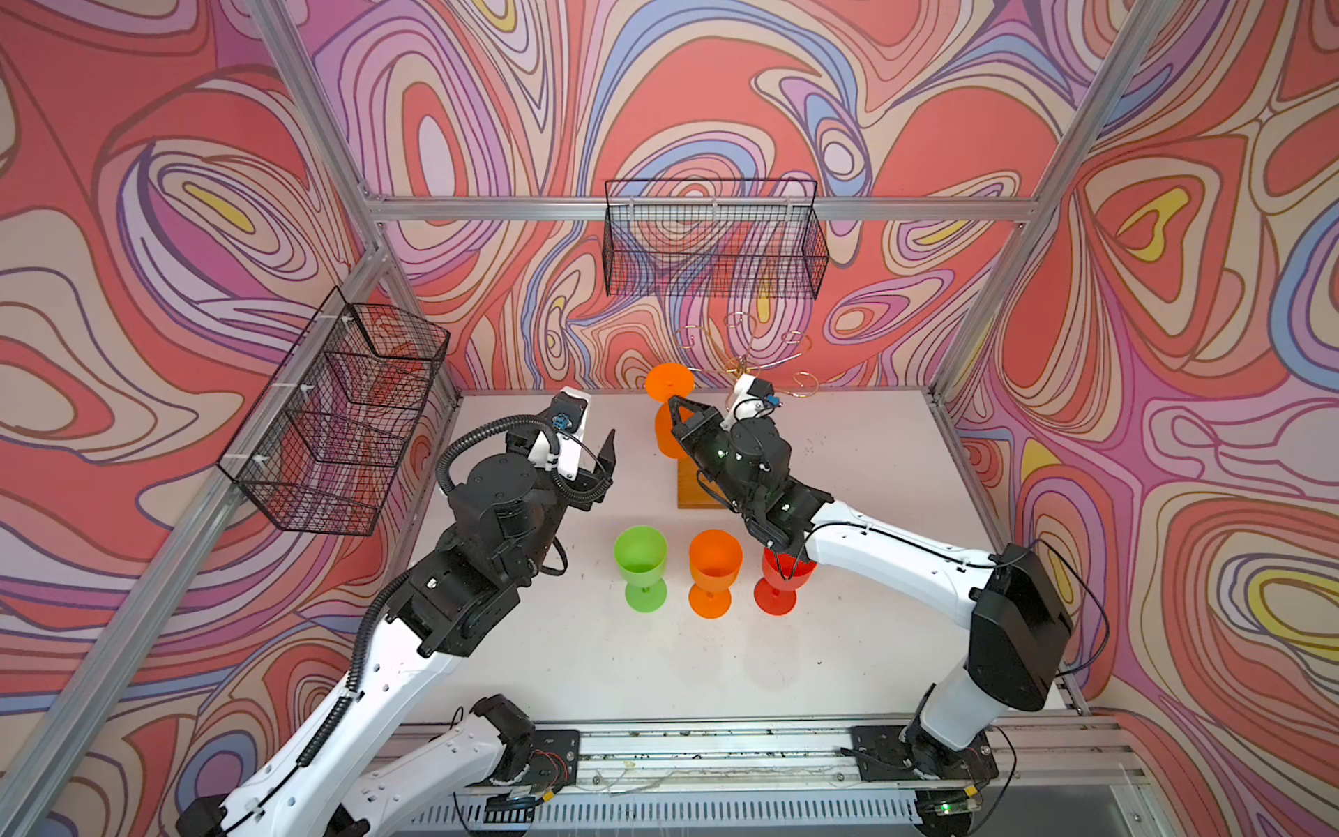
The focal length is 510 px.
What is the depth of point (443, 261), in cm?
101.1
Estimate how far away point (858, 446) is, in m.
1.143
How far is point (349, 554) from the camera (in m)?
0.883
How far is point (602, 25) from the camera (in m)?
0.755
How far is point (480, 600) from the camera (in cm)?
43.0
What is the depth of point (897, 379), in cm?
129.0
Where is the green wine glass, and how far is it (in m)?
(641, 550), 0.839 m
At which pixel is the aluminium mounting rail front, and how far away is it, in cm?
(723, 780), 73.6 cm
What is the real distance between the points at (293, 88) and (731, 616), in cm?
107.1
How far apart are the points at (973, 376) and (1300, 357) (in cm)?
61.8
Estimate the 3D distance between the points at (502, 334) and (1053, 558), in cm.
117.9
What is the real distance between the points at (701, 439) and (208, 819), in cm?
55.6
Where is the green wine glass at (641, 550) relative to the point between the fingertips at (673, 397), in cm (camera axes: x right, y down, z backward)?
-5.2, 24.4, -8.5
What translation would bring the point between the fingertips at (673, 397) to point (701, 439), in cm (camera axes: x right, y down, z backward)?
3.7, 6.2, 7.9
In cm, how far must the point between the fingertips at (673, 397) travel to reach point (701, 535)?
22.3
